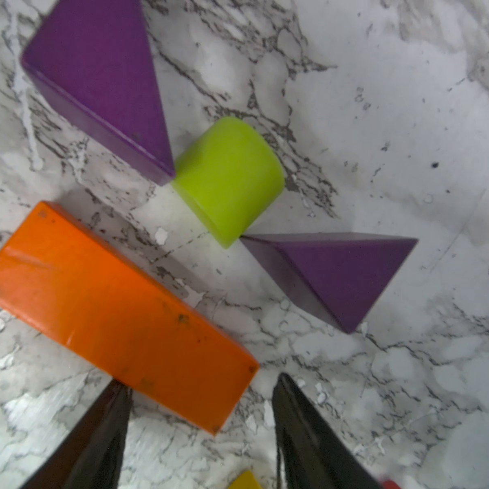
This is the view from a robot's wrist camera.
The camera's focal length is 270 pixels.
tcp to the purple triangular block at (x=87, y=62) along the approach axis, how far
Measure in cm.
The purple triangular block at (x=87, y=62): 1.0 cm.
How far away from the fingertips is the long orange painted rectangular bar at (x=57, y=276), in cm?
About 6.1 cm.
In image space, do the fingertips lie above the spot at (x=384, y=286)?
No.
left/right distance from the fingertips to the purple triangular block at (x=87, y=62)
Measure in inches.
Best guess: 1.1 in left.
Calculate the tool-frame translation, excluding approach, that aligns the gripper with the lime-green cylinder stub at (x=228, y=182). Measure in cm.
Go 0.7 cm right and 6.4 cm up.
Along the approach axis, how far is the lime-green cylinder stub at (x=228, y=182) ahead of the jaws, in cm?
2.3 cm from the fingertips.
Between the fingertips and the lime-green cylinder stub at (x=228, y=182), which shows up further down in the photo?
In the photo, the fingertips appear further down.
